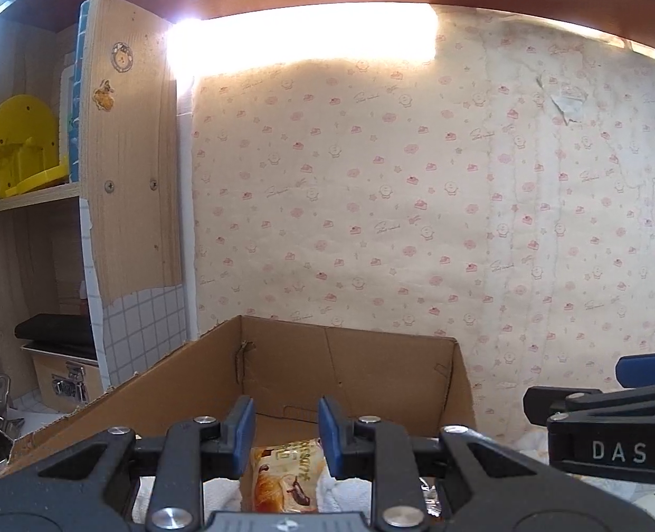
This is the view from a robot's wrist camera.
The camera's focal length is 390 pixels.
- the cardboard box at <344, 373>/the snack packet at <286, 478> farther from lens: The cardboard box
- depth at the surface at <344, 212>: 36 cm
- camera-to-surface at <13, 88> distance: 33 cm
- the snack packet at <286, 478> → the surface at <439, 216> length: 25 cm
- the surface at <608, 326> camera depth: 32 cm
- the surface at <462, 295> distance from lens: 35 cm
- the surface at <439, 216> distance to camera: 34 cm
